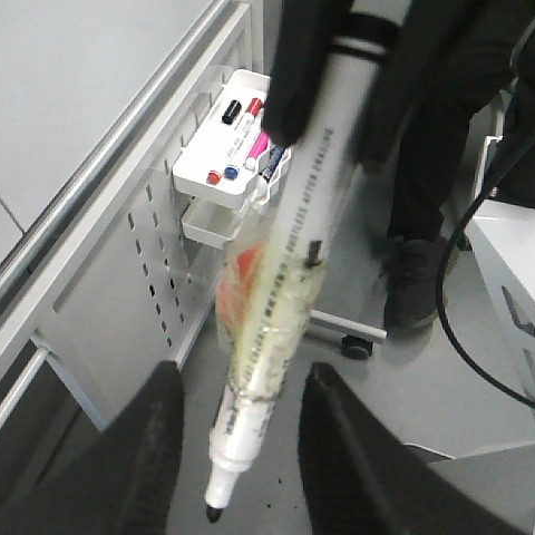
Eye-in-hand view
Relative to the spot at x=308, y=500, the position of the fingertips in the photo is higher.
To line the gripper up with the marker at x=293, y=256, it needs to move 1.2 centimetres to the right.
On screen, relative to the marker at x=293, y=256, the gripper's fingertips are lower.
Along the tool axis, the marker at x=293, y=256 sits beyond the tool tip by 2.1 centimetres.
